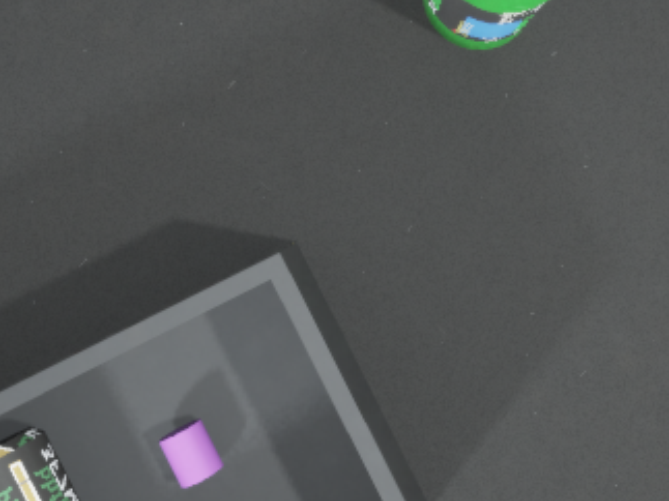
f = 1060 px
- At what distance from the camera does the point at 493,108 appear?
- 70.2 centimetres.
- Depth to the point at 48,485, please.
- 67.8 centimetres.
- What's the distance to the point at 71,208 from the camera position?
- 71.7 centimetres.
